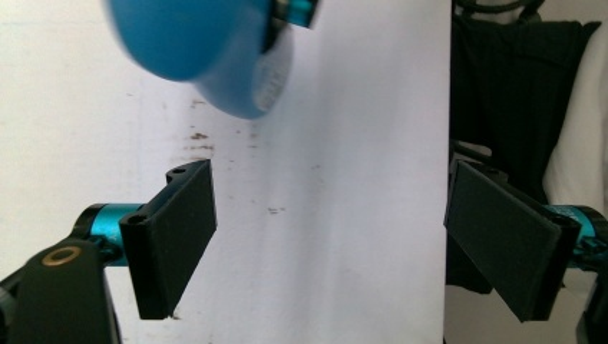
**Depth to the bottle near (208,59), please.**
About 113 mm.

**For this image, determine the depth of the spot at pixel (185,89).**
About 309 mm.

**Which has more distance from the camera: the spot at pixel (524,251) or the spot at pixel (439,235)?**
The spot at pixel (439,235).

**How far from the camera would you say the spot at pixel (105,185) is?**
About 315 mm.

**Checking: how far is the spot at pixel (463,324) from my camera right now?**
About 918 mm.

